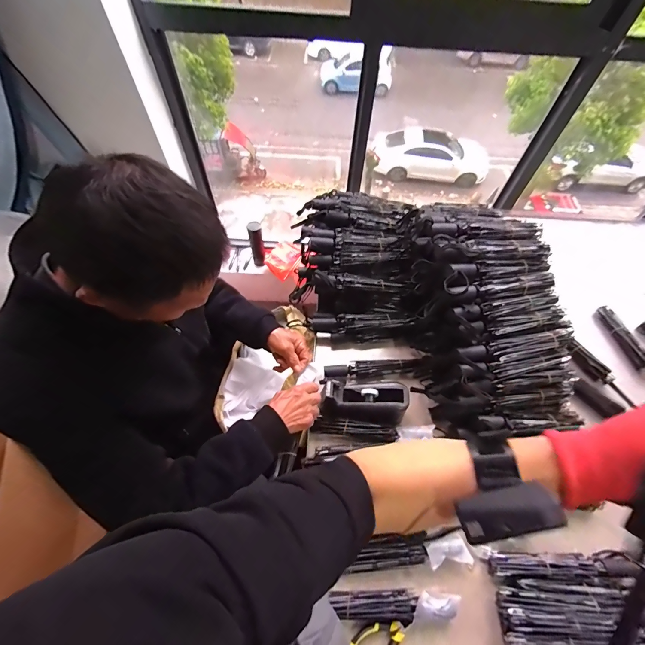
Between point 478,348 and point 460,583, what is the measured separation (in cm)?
46.0

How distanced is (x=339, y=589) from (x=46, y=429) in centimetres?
60.1

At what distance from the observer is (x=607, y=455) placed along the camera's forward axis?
255 mm

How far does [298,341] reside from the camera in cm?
70.8

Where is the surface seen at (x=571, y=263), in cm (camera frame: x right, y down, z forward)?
(88.3, -21.1, 112.2)

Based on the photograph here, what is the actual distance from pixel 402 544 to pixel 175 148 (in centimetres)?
137.9

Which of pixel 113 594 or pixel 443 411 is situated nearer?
pixel 113 594

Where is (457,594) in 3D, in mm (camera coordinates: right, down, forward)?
(253, 507, 591)

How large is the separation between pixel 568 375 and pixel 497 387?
19.7 centimetres

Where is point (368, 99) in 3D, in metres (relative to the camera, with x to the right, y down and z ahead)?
(0.147, -0.714, 1.015)

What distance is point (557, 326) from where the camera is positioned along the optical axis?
72.1cm

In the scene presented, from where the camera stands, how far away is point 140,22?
33.37 inches

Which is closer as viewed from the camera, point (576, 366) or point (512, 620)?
point (512, 620)

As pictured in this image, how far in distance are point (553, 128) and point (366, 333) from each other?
966 millimetres

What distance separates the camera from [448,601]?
0.572 m

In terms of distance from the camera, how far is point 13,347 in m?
0.438

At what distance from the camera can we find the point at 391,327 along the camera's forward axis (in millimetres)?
848

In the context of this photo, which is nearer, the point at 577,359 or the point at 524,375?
the point at 524,375

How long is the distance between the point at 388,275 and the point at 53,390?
2.470 feet

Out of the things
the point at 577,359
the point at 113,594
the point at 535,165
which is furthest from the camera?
the point at 535,165

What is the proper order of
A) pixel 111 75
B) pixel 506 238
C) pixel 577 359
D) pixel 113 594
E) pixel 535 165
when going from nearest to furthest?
pixel 113 594 < pixel 506 238 < pixel 577 359 < pixel 111 75 < pixel 535 165

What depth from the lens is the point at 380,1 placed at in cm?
84.5

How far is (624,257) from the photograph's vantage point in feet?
3.634
